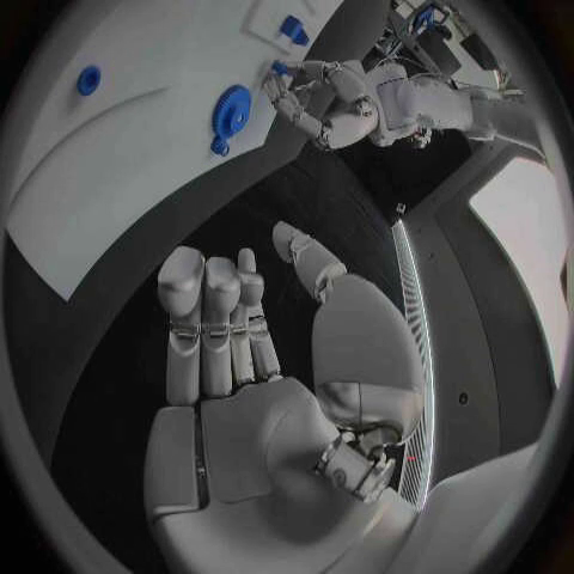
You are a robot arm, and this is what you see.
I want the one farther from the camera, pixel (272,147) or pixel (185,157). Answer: pixel (272,147)
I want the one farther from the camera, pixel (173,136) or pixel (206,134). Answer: pixel (206,134)
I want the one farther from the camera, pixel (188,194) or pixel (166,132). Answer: pixel (188,194)
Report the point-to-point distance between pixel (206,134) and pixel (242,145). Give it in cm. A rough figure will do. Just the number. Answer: 10
